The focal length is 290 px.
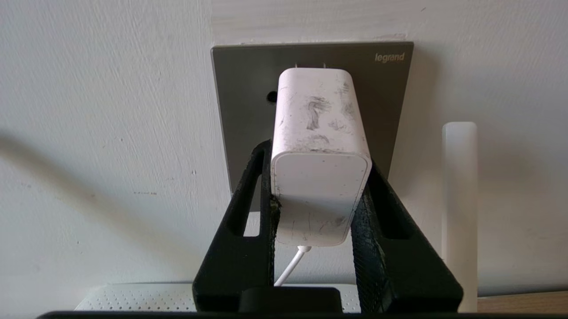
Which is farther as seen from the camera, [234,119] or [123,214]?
[123,214]

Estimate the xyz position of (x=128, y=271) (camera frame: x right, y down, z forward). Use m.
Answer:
(-0.105, 0.072, 0.194)

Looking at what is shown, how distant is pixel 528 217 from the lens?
0.19 m

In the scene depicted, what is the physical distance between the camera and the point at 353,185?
0.317ft

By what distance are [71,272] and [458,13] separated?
0.873 feet

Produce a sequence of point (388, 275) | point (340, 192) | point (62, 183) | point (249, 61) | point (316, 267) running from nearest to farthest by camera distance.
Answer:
point (388, 275) → point (340, 192) → point (249, 61) → point (62, 183) → point (316, 267)

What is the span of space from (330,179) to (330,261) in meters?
0.12

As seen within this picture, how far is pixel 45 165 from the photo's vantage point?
0.15 m

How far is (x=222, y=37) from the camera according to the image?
0.12m

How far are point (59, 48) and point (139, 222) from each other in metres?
0.10

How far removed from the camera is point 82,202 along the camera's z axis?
0.540ft

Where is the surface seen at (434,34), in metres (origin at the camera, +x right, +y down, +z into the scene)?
(0.067, -0.058, 0.128)

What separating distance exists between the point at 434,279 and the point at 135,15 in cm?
14.2

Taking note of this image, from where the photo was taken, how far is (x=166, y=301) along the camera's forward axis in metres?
0.19

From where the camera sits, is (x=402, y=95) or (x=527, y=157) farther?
(x=527, y=157)

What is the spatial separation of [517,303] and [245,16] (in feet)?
0.95

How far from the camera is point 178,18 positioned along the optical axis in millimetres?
120

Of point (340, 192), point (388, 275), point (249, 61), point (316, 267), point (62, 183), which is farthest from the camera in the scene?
point (316, 267)

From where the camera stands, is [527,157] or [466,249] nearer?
[466,249]

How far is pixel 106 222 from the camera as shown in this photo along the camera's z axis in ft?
0.57

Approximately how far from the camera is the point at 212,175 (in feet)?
0.52

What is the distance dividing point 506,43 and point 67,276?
288mm

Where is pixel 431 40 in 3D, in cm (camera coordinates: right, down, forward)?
(6.6, -5.6, 12.9)
